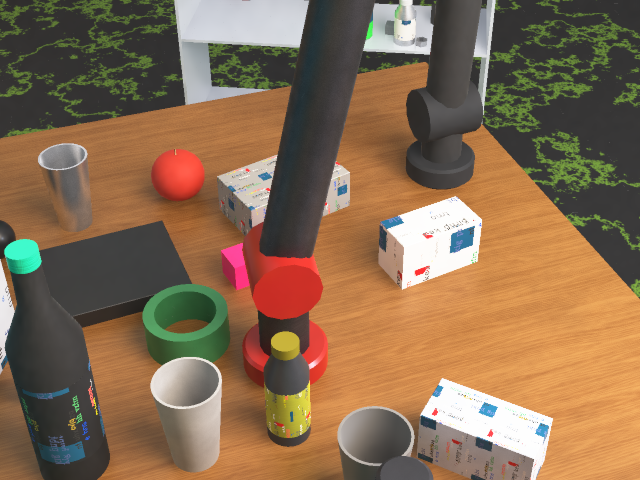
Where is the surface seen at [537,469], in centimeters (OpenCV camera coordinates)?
(23.1, 24.4, 104.8)

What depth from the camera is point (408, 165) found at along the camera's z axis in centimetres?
149.6

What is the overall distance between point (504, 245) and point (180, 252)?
0.452 meters

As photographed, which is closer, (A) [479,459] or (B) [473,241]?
(A) [479,459]

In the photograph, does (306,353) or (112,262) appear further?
(112,262)

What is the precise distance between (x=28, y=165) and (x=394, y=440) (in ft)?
2.689

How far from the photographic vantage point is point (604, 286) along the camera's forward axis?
1307 millimetres

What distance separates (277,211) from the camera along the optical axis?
1.036 m

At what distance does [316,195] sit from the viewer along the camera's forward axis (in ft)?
3.348

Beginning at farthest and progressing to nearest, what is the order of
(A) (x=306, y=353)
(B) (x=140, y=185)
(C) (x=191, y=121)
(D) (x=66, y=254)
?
(C) (x=191, y=121), (B) (x=140, y=185), (D) (x=66, y=254), (A) (x=306, y=353)

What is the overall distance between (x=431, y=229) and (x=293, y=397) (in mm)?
345

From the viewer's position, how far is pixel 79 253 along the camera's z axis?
1.334 m

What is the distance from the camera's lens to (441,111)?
55.49 inches

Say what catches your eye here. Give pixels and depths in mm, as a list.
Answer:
- bottle (287, 391): 1044 mm

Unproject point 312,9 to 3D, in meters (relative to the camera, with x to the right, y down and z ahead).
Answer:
(-0.007, -0.214, 0.914)

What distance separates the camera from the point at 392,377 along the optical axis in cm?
118.1

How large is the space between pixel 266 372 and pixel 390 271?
325 mm

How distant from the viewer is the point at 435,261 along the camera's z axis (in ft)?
4.283
